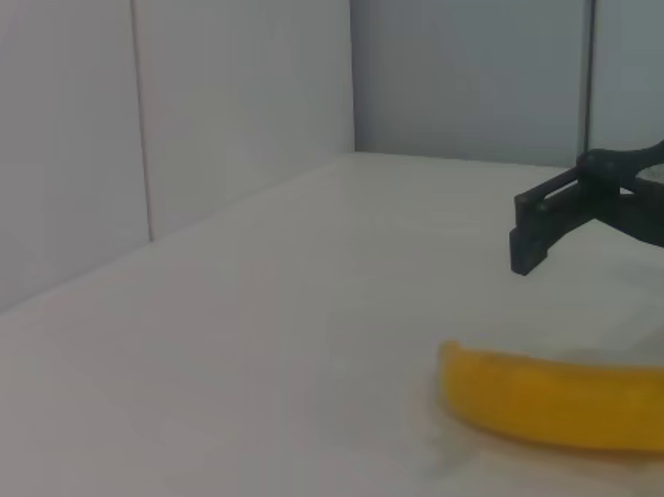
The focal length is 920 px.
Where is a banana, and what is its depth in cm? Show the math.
Location: (588, 397)
Opposite edges: (577, 449), (584, 364)
Apparent span = sqrt((584 - 577)**2 + (449 - 364)**2) = 85 px
True span ~ 3.8 cm
Depth = focal length * true span / apparent span = 920 * 3.8 / 85 = 41.1 cm
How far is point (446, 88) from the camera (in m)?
1.014
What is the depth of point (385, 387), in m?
0.480
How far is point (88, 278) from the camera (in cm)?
67.1
